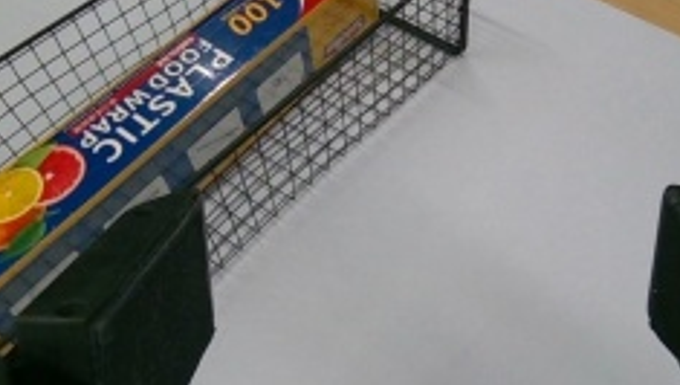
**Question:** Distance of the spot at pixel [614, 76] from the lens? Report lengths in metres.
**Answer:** 0.376 m

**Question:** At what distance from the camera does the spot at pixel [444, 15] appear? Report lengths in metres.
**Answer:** 0.422 m

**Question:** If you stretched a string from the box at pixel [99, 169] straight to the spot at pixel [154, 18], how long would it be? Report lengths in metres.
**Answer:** 0.193 m

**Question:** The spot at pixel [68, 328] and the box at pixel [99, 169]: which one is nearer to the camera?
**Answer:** the spot at pixel [68, 328]

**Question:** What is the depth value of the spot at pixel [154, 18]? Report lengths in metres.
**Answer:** 0.453 m

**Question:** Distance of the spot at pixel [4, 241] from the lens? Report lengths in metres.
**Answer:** 0.279 m

